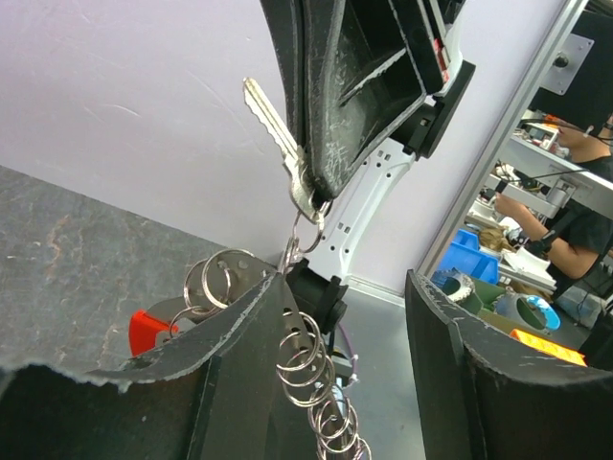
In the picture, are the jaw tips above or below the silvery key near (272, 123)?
The jaw tips appear below the silvery key near (272, 123) in the picture.
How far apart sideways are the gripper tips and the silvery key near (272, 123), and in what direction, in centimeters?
That's 2.3 centimeters left.
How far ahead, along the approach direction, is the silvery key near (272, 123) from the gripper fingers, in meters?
0.031 meters in the pointing direction.
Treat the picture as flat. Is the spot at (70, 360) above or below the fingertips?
In the picture, the spot at (70, 360) is below the fingertips.
